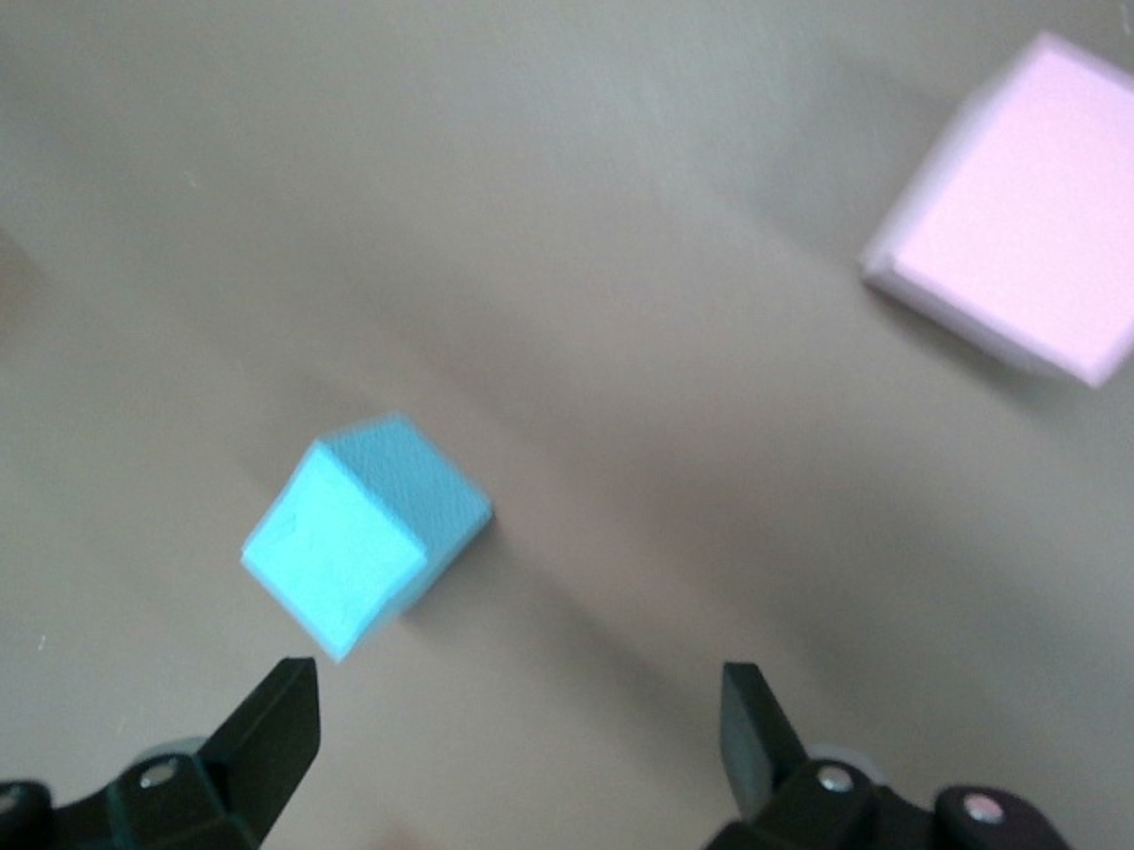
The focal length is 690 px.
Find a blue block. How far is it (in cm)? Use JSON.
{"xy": [372, 517], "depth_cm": 25.2}
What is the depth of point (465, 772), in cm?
33.5
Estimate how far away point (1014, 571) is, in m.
0.249
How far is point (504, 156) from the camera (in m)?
0.273
